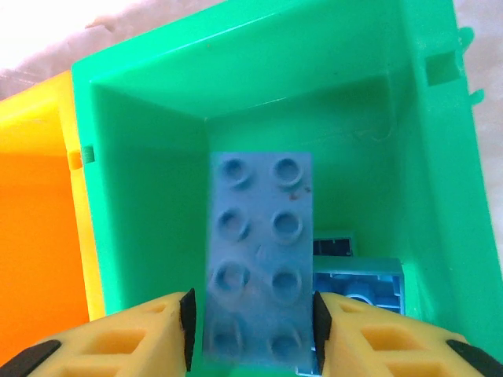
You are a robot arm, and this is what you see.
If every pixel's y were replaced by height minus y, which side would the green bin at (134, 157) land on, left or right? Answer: Left.
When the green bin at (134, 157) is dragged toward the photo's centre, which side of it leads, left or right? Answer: Right.
